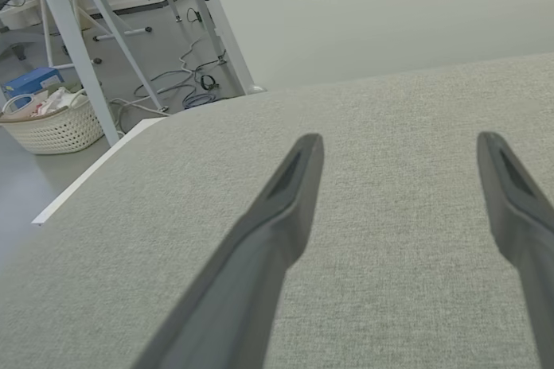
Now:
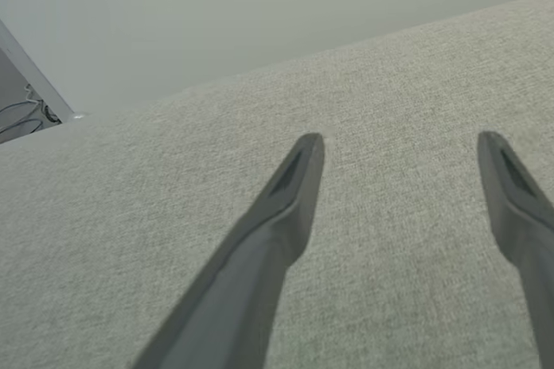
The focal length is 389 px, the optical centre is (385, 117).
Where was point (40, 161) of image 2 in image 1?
[292, 110]
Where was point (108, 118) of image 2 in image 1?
[327, 90]
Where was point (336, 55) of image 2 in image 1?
[480, 68]
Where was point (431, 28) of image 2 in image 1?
[550, 57]
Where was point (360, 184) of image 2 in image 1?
[508, 143]
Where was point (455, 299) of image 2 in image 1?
out of view
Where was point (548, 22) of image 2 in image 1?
out of view
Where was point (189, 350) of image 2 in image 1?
on the gripper
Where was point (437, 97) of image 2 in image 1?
out of view
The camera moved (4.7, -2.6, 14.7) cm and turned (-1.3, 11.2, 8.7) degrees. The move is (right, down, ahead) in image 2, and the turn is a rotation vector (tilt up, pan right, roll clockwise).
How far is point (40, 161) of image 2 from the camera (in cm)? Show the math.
Same point in image 1: (292, 110)
Lens distortion: too large to triangulate
Estimated depth ≈ 25.0 cm
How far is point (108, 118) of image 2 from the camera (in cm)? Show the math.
Same point in image 1: (327, 90)
Lens distortion: small
Without the rotation = (327, 90) rotated by (1.3, -11.2, -8.7) degrees = (242, 95)
Parallax in x = 242 − 108 = 134 px
Pixels from centre = 242 − 385 = -143 px
Depth = (focal length × move right − pixels from centre × move ahead) / parallax = (389 × 4.7 − (-143) × 14.7) / 134 = (1828.3 − (-2102.1)) / 134 = 3930.4 / 134 = 29.3 cm
